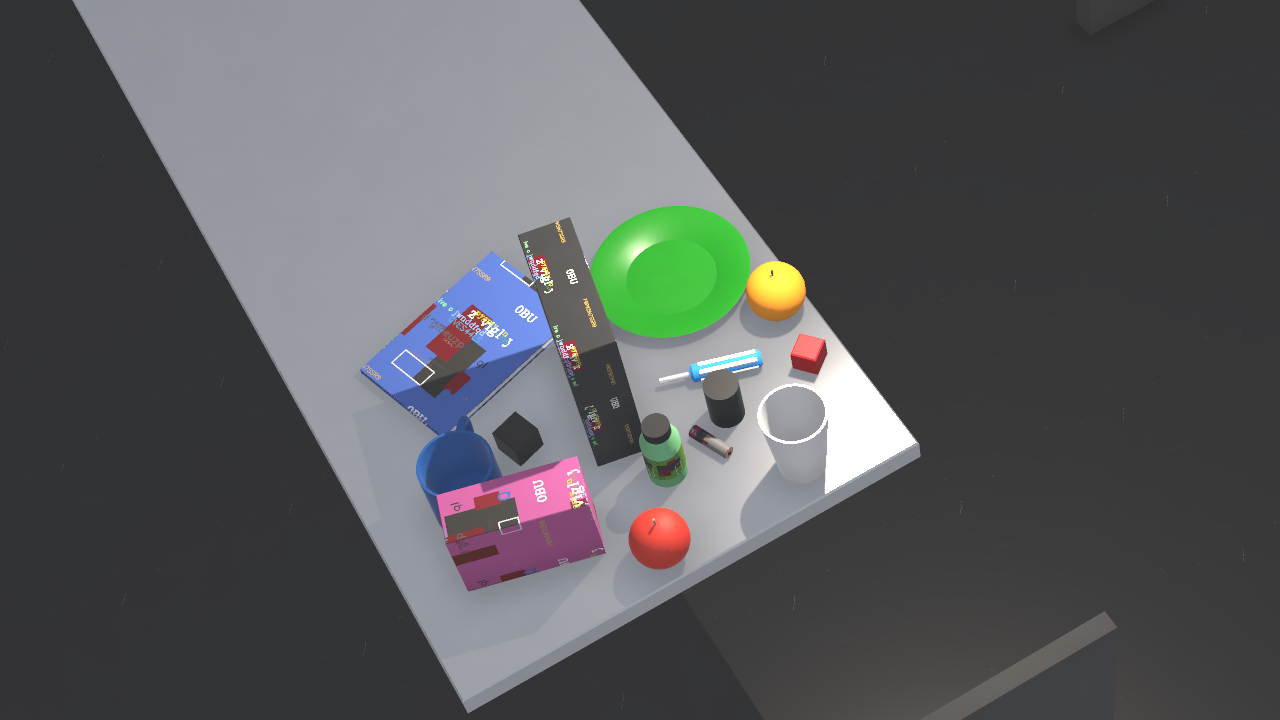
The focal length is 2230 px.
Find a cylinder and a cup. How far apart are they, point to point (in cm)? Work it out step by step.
Cylinder: pixel (723, 398), depth ≈ 233.9 cm
Cup: pixel (796, 431), depth ≈ 233.9 cm
Gap in the image plane ≈ 8.4 cm
Depth gap = 233.9 - 233.9 = 0.0 cm
Total distance = √(gap in the image plane² + depth gap²) = √(8.4² + 0.0²) = 8.4 cm
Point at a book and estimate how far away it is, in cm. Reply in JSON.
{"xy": [464, 346], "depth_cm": 248.8}
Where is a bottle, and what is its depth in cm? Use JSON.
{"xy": [662, 451], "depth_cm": 230.1}
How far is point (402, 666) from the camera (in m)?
3.306
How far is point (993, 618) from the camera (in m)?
3.196
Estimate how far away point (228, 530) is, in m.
3.489
